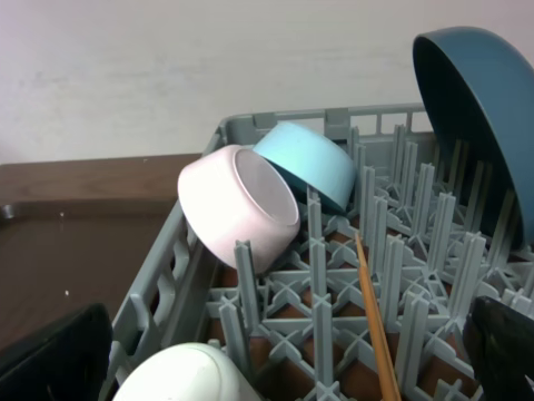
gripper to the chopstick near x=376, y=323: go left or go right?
Right
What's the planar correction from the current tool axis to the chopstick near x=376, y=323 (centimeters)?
7 cm to the right / 12 cm down
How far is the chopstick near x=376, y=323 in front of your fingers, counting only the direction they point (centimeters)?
13 cm
